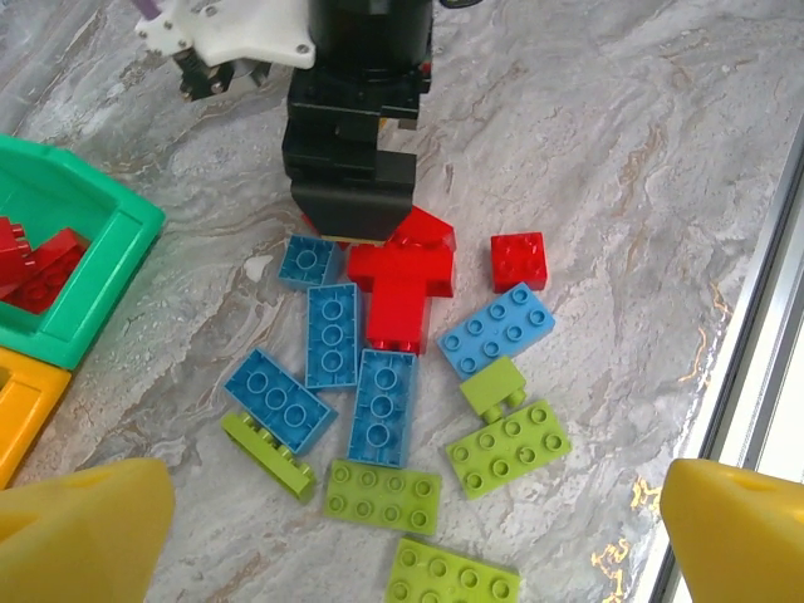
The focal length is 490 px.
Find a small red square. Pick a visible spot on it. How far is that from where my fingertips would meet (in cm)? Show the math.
Where the fingertips would meet: at (415, 487), depth ~ 9.3 cm
Small red square: at (518, 260), depth ~ 29.9 cm
Ahead = object depth - fingertip depth = 29.9 - 9.3 = 20.6 cm
Right of the fingertips ~ 6.5 cm
Down from the fingertips ~ -6.0 cm
Total distance = sqrt(ahead**2 + right**2 + down**2) = sqrt(20.6**2 + 6.5**2 + (-6.0)**2) = 22.4 cm
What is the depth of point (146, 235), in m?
0.336
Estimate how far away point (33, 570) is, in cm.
6.2
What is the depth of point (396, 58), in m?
0.222
